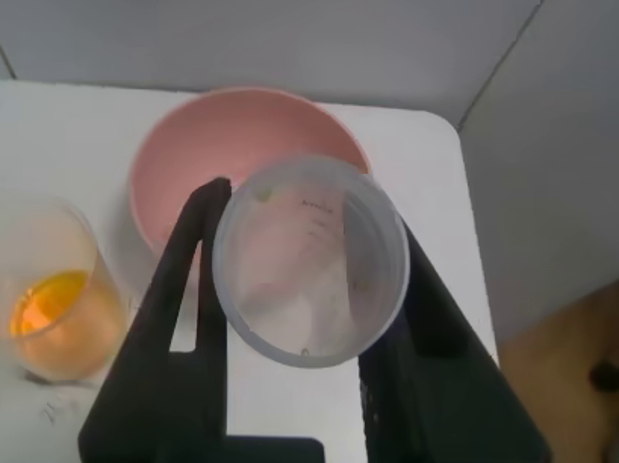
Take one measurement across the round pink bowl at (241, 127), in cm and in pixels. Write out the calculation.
Real size: about 13.9 cm
Edges: (130, 192), (330, 115)
Size in pixels = sqrt((330 - 130)^2 + (192 - 115)^2) = 214 px
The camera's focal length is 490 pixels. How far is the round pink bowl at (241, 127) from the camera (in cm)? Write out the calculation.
Distance = focal length * real size / size in pixels = 490 * 13.9 / 214 = 31.8 cm
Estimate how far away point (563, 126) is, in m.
0.452
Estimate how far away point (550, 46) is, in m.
0.372
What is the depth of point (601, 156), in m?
0.490
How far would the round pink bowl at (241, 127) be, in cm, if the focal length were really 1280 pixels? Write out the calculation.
Distance = focal length * real size / size in pixels = 1280 * 13.9 / 214 = 83.1 cm
